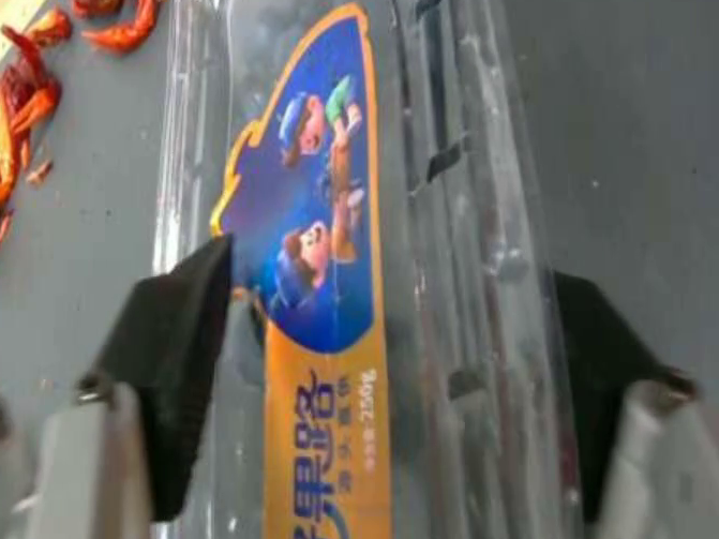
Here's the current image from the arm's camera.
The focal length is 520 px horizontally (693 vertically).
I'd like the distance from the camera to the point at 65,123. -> 31.3 centimetres
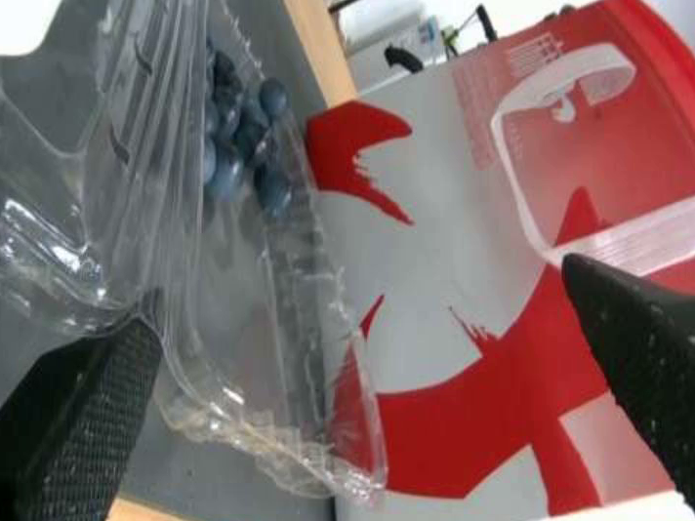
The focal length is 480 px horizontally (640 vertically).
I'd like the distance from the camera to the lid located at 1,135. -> 13.1 centimetres
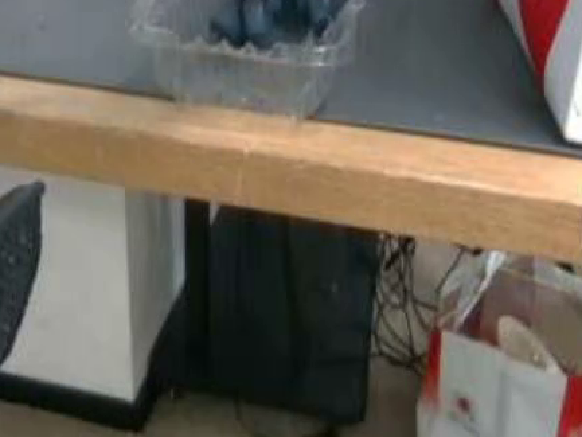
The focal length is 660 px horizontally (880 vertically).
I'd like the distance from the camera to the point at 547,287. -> 123.1 centimetres
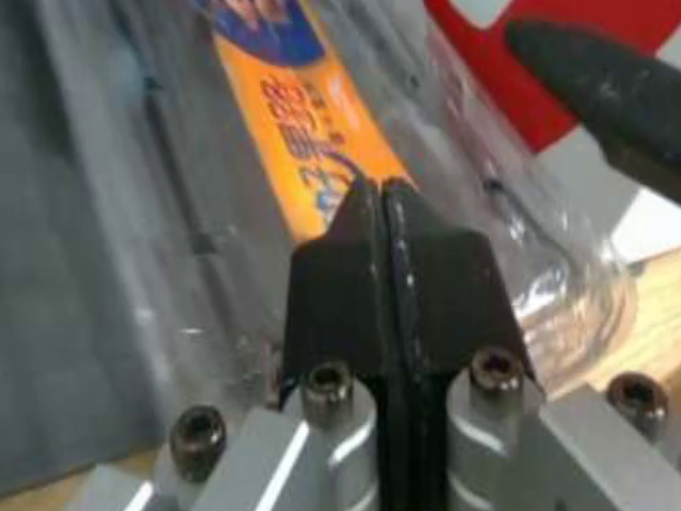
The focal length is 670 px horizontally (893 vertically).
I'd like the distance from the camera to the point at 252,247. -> 16.8 centimetres
